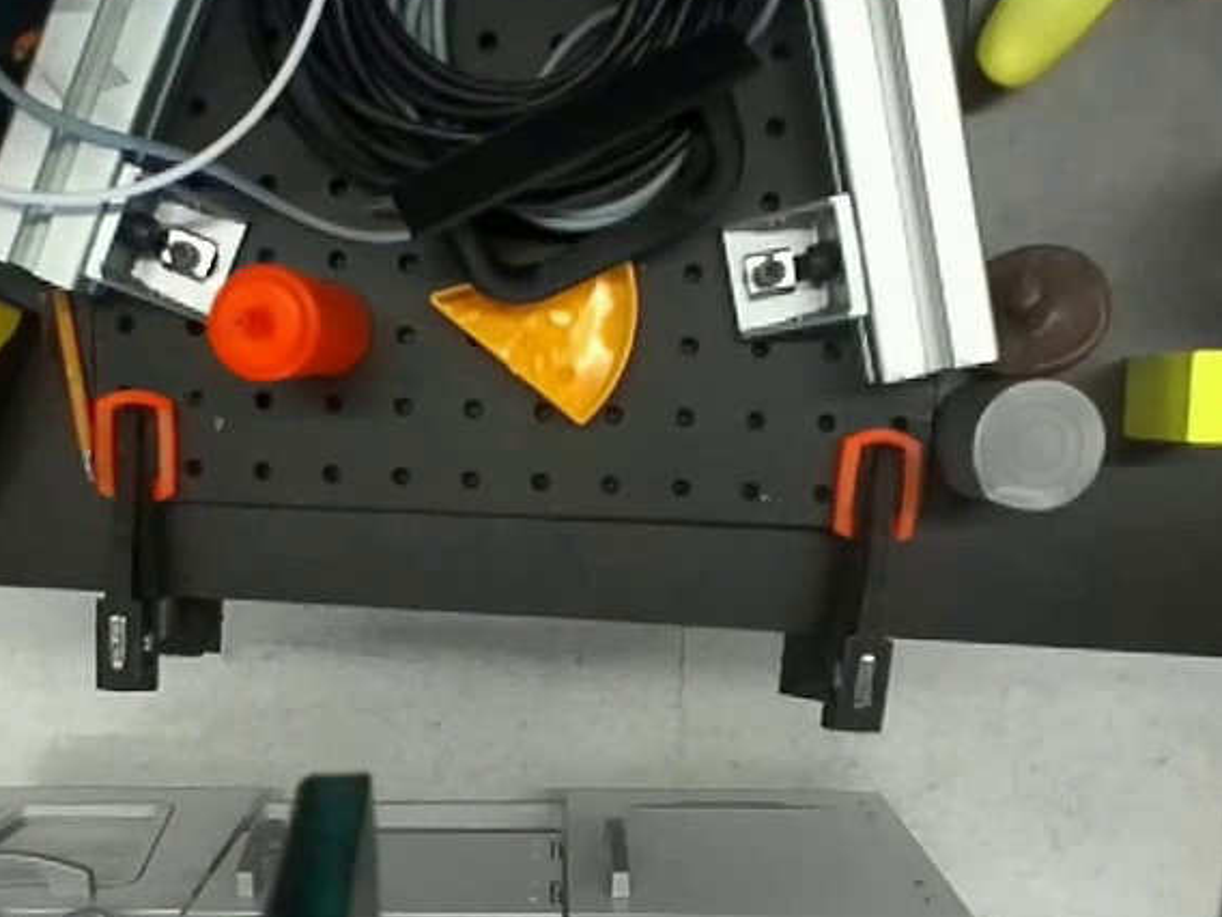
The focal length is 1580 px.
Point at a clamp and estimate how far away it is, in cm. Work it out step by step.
Pixel: (837, 659)
Opposite edges: (826, 729), (875, 431)
Apparent size = sqrt((875 - 826)^2 + (729 - 431)^2) = 302 px
Actual size ≈ 10.7 cm
Depth = focal length * actual size / apparent size = 1580 * 10.7 / 302 = 56.0 cm
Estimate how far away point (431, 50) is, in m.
0.534
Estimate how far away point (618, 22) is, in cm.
51.6
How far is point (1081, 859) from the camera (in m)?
1.362
